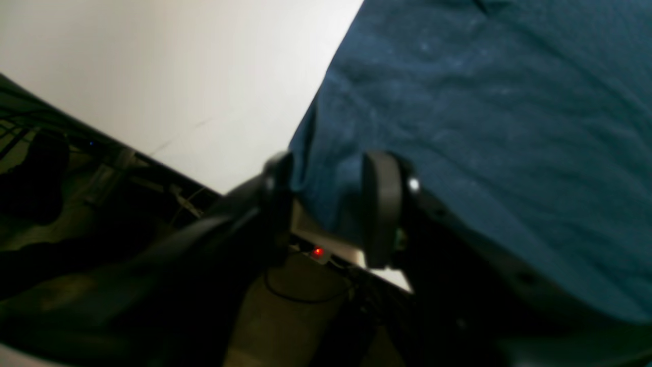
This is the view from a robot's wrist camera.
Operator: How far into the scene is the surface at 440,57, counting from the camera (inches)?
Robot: 6.1in
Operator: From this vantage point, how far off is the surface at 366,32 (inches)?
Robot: 6.2in
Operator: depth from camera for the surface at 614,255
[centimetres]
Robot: 13.9cm
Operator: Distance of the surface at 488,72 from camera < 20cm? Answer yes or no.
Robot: Yes
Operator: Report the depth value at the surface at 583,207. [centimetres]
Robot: 14.4cm
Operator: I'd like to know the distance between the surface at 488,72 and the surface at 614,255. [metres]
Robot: 0.115m
